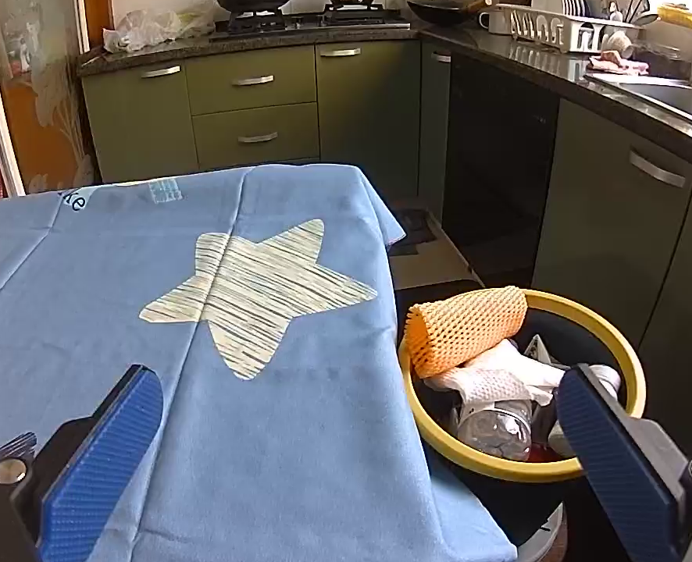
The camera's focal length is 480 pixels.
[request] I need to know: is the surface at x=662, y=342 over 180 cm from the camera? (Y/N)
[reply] N
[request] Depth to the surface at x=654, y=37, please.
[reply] roughly 108.4 cm
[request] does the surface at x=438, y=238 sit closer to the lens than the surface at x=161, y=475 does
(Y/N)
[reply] N
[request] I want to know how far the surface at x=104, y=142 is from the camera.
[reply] roughly 160.7 cm
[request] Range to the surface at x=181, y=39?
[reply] roughly 170.5 cm
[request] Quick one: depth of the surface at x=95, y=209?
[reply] roughly 57.6 cm
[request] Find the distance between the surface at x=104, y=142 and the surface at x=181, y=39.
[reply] roughly 53.2 cm
